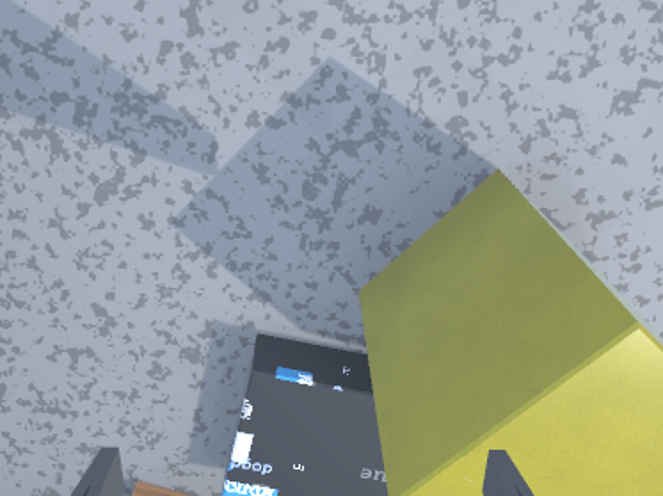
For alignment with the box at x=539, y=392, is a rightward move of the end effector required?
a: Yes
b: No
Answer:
a
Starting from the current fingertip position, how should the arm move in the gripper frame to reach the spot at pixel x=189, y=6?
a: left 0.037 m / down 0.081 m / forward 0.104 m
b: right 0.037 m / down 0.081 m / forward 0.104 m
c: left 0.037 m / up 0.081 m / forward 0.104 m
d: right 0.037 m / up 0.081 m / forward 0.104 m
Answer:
c
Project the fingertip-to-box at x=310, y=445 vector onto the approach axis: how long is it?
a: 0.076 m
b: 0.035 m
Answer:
a
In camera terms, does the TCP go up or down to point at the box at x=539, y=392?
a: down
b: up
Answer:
b
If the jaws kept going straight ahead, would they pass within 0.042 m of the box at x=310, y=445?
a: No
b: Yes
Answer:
a
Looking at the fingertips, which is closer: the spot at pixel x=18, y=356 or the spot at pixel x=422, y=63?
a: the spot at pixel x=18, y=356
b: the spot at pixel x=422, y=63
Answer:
b
